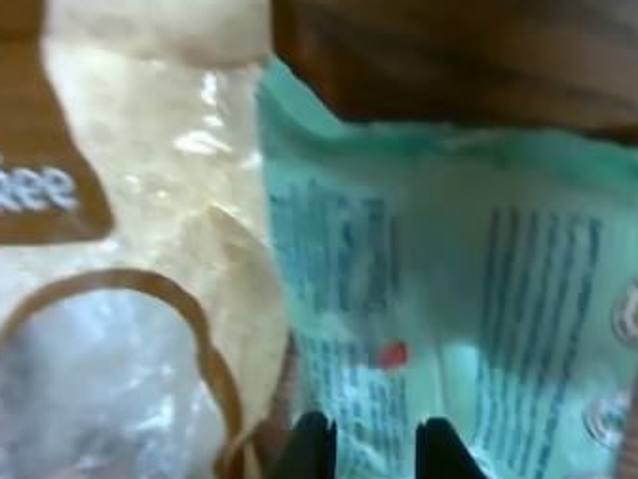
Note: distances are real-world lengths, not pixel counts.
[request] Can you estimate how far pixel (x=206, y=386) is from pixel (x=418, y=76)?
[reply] 81 mm
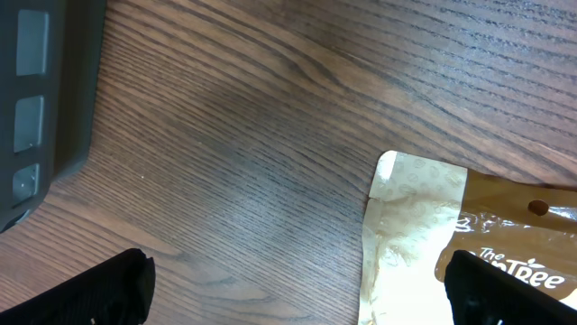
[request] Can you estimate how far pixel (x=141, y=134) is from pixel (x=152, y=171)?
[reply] 26 mm
